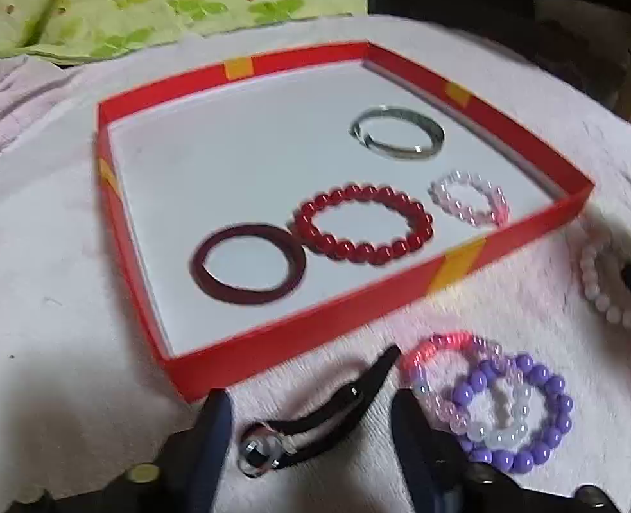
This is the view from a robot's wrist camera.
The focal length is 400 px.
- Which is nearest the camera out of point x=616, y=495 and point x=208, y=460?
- Pretty sure it's point x=208, y=460.
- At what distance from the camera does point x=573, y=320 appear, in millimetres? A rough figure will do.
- Approximately 169 mm.
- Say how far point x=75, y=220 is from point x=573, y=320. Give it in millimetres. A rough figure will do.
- 296 mm
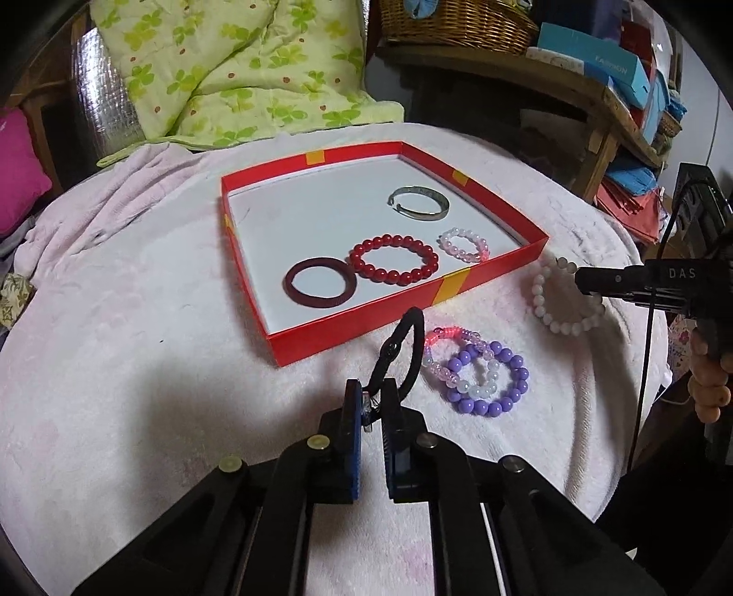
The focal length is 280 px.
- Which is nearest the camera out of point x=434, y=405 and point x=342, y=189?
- Pretty sure it's point x=434, y=405.
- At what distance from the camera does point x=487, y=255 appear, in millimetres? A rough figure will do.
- Approximately 231 mm.
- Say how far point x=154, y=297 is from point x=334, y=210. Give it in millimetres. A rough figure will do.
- 195 mm
